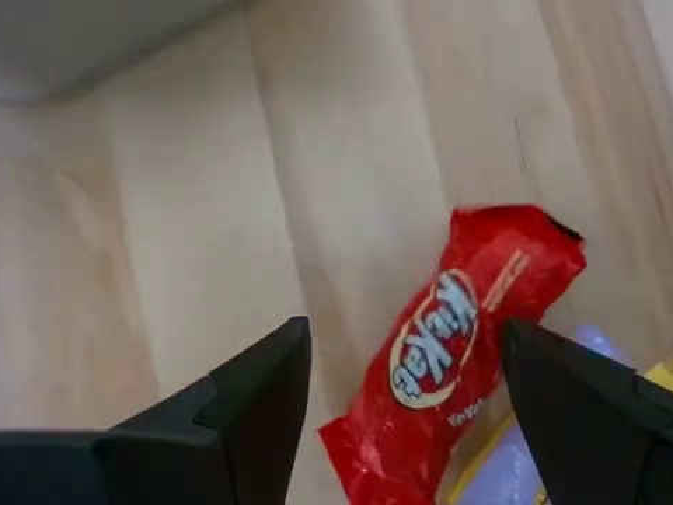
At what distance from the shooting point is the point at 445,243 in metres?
0.129

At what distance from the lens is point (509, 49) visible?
0.135m

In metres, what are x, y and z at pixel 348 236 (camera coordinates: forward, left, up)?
(0.129, -0.004, 0.005)

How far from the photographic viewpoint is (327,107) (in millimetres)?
133

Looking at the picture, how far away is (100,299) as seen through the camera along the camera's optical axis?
0.127 meters

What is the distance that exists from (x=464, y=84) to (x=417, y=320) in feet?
0.239

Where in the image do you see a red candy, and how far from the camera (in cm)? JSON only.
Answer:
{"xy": [454, 349], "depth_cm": 10.7}

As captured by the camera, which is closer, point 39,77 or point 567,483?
point 567,483

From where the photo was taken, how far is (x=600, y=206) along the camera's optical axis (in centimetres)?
13.1

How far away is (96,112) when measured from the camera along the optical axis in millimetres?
132

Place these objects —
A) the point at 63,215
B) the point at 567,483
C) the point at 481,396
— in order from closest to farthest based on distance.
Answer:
the point at 567,483
the point at 481,396
the point at 63,215

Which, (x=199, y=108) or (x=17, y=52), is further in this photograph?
(x=199, y=108)

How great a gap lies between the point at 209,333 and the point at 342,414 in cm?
4.3

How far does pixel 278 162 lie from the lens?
13.1 centimetres

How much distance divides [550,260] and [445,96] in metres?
0.059

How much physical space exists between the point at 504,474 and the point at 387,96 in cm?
10.7

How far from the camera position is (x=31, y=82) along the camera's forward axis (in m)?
0.123

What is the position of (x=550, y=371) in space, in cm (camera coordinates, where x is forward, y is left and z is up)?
(8.0, -3.9, -2.2)
